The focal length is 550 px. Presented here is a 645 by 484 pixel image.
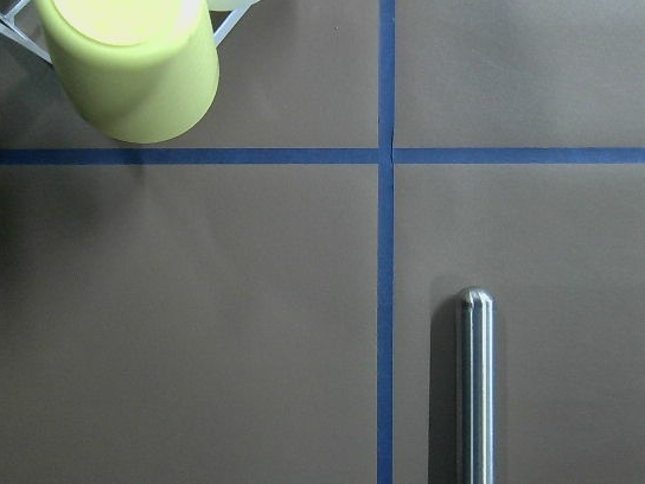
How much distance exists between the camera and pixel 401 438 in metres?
0.348

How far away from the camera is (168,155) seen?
0.341 m

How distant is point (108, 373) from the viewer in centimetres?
34.2

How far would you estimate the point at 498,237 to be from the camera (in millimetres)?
347

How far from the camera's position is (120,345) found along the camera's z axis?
1.121 ft

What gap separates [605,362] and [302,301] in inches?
7.69

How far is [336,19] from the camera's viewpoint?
342 mm

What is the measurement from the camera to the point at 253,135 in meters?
0.342

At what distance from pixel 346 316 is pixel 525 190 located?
0.447 ft

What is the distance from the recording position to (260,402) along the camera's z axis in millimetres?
345

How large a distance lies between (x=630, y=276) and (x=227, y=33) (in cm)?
29.2

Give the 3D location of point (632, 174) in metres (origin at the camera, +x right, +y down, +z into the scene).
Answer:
(0.193, -0.042, 0.349)

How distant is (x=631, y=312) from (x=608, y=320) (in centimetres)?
1.5

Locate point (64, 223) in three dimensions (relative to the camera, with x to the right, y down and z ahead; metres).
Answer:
(-0.160, -0.011, 0.340)

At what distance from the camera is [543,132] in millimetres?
347

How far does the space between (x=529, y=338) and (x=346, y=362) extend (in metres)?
0.116

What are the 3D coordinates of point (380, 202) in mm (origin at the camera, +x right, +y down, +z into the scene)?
(36, -25, 345)

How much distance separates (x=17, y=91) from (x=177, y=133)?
14.8cm
